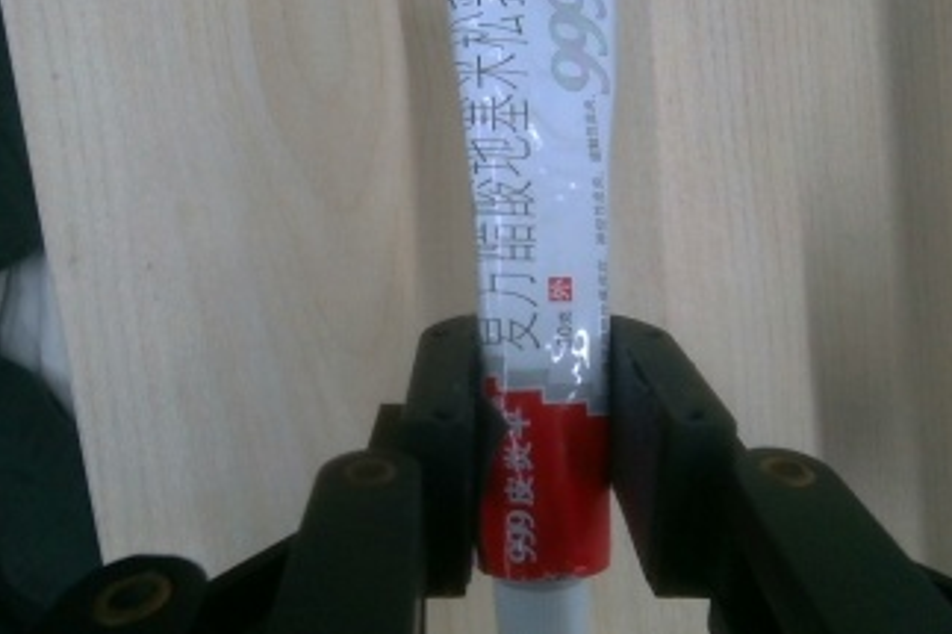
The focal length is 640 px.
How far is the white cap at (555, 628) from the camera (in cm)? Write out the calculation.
True size ≈ 1.3 cm
Opposite edges: (499, 628), (588, 628)
Size in the image = 588 − 499 = 89 px
Depth = focal length × true size / size in the image = 640 × 1.3 / 89 = 9.3 cm
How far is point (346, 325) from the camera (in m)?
0.136
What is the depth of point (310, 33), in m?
0.128
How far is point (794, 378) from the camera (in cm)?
14.2
